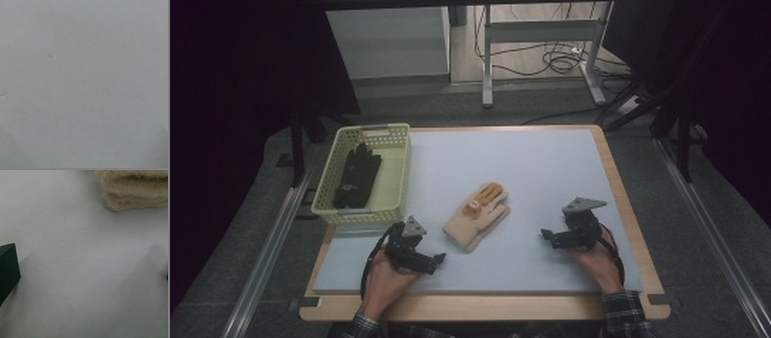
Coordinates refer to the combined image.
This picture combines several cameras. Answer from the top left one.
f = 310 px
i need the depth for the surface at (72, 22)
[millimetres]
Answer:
139 mm.
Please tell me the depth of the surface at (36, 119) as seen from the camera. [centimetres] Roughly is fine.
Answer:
11 cm.
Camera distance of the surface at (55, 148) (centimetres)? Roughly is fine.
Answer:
11 cm.
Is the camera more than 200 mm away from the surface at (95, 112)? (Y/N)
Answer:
N.
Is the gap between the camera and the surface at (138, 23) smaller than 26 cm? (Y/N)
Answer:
Y.
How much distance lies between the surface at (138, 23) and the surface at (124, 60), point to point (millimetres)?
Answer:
22 mm.
